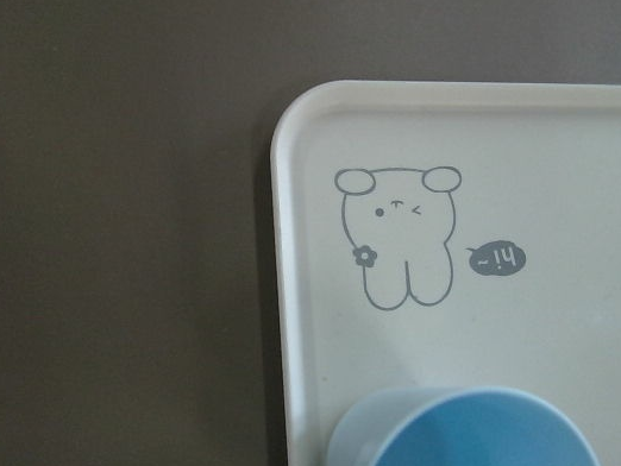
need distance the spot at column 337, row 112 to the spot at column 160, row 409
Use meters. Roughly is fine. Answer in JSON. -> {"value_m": 0.14}
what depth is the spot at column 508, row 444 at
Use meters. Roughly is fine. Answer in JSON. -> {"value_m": 0.22}
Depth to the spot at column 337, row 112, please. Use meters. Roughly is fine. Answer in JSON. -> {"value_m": 0.24}
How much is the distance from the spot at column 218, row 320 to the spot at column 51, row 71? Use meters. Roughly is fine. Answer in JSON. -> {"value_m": 0.12}
